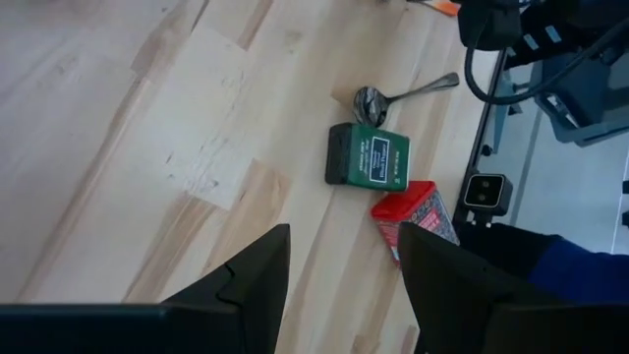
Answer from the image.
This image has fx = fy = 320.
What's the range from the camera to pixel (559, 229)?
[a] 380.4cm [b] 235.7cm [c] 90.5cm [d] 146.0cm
[b] 235.7cm
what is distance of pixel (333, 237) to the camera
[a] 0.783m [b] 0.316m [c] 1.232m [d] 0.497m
[b] 0.316m
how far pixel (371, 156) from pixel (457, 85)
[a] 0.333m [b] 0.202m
[b] 0.202m
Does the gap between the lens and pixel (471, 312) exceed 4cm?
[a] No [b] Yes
[b] Yes
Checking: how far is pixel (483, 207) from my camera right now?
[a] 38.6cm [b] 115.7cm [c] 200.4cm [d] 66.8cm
[a] 38.6cm
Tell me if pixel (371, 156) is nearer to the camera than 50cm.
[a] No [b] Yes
[b] Yes
